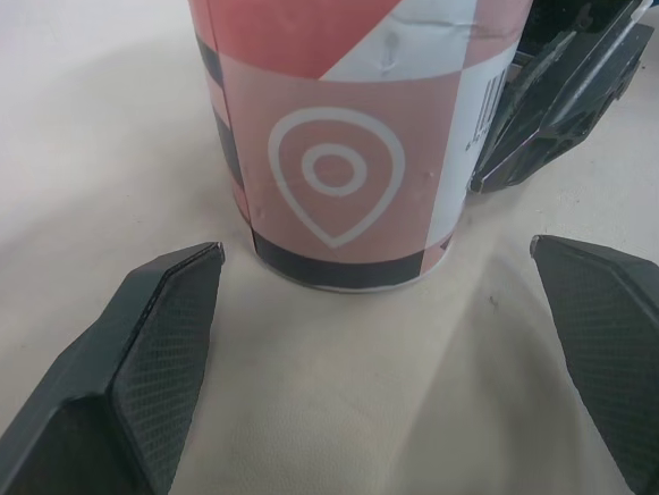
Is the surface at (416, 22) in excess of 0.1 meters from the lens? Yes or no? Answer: No
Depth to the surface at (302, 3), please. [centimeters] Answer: 6.2 centimeters
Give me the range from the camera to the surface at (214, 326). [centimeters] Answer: 10.3 centimeters
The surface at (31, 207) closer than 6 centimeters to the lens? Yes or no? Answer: No
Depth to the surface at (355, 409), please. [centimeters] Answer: 9.1 centimeters
